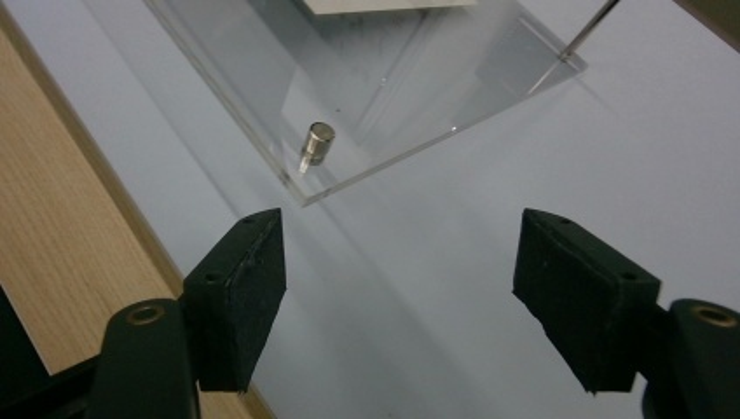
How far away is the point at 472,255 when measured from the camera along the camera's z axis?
0.528 feet

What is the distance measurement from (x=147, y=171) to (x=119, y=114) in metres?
0.028

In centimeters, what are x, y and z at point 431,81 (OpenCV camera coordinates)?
(3.4, -7.0, 20.5)

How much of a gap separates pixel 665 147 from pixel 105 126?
1.014 feet

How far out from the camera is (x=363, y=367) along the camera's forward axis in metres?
0.128

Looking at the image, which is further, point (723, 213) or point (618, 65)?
point (618, 65)

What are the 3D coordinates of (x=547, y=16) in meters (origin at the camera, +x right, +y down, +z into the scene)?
(0.133, -0.144, 0.279)

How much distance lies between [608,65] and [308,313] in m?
0.277

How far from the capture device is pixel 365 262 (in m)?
0.146

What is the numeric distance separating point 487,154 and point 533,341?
0.090 meters

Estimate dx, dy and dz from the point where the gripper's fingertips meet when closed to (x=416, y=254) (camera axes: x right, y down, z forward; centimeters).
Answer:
(1.0, 0.9, 4.2)

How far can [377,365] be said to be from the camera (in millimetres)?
130

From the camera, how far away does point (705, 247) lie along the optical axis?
0.206m

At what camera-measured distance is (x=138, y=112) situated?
6.01 inches

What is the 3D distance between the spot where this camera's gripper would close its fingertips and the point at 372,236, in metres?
0.041

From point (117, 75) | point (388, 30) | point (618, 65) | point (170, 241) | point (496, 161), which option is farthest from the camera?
point (618, 65)

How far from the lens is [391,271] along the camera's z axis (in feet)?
0.484

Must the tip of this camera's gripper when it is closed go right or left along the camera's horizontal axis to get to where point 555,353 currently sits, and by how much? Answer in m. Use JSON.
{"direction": "right", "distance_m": 0.067}

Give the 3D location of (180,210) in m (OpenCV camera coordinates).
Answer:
(-0.071, 0.000, 0.142)

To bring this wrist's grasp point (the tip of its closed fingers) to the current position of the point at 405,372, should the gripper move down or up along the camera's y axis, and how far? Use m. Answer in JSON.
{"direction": "down", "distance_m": 0.048}

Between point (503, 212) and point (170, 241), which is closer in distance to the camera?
point (170, 241)

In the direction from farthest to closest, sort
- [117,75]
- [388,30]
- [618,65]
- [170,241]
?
[618,65]
[388,30]
[117,75]
[170,241]

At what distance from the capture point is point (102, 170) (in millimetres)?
146

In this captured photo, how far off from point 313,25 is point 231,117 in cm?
7.5

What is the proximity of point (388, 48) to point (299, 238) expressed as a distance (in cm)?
12.5

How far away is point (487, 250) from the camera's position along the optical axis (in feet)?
0.539

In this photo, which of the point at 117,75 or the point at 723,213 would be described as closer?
the point at 117,75
